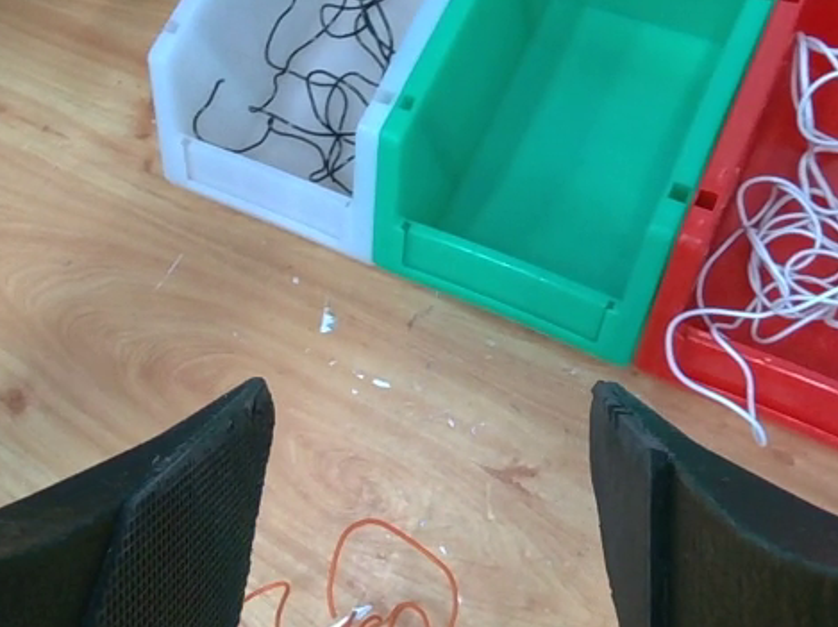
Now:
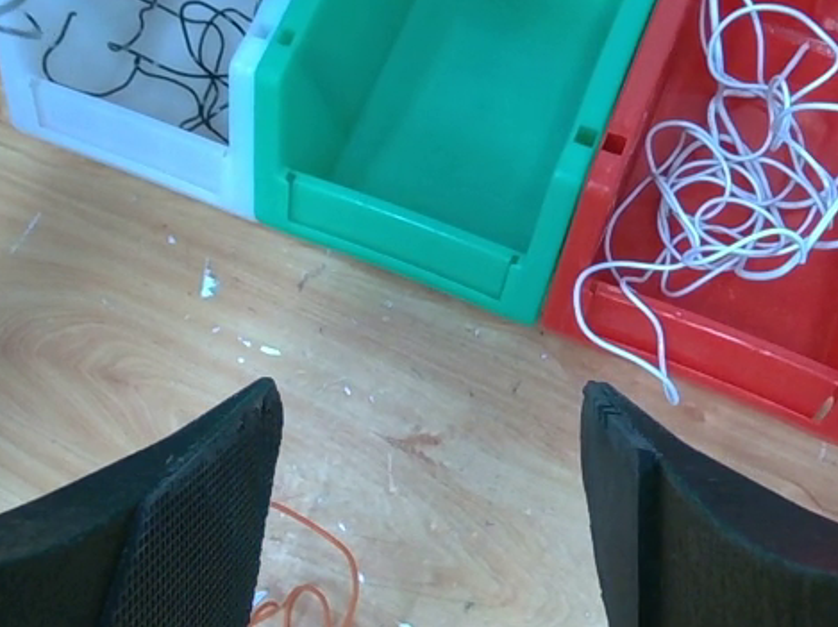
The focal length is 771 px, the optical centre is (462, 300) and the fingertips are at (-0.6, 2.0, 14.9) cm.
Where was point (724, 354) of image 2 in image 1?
[813, 399]
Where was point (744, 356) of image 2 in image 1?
[832, 402]
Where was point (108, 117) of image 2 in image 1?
[245, 170]
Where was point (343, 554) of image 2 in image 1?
[444, 576]
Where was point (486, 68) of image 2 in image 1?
[586, 127]
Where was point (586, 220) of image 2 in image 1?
[679, 270]
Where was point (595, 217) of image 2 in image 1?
[688, 267]
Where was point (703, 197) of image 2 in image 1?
[793, 248]
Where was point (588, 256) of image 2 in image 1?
[681, 303]
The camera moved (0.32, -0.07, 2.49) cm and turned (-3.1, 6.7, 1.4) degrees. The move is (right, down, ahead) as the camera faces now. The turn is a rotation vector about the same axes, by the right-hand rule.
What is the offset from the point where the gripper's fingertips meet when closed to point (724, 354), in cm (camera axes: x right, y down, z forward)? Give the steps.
Match in image 1: (813, 399)
Lens distortion: small, but the shift is too small to rely on once the turn is undone
Depth ≈ 26.9 cm
Right of the camera = (x - centre x) × depth / focal length = (724 - 462) × 26.9 / 771 = 9.1 cm
Down from the camera = (y - centre y) × depth / focal length = (354 - 300) × 26.9 / 771 = 1.9 cm
Offset = (right, down, depth) - fingertips = (9.1, 1.9, 26.9) - (-0.6, 2.0, 14.9) = (9.7, -0.1, 12.0) cm
Would closing now pinch that exact spot? no
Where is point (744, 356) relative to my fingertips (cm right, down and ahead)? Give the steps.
Match in image 1: (832, 402)
Lens distortion: small, but the shift is too small to rely on once the turn is undone
Depth ≈ 26.7 cm
Right of the camera = (x - centre x) × depth / focal length = (744 - 462) × 26.7 / 771 = 9.8 cm
Down from the camera = (y - centre y) × depth / focal length = (356 - 300) × 26.7 / 771 = 1.9 cm
Offset = (right, down, depth) - fingertips = (9.8, 1.9, 26.7) - (-0.6, 2.0, 14.9) = (10.4, -0.1, 11.8) cm
Would closing now pinch that exact spot? no
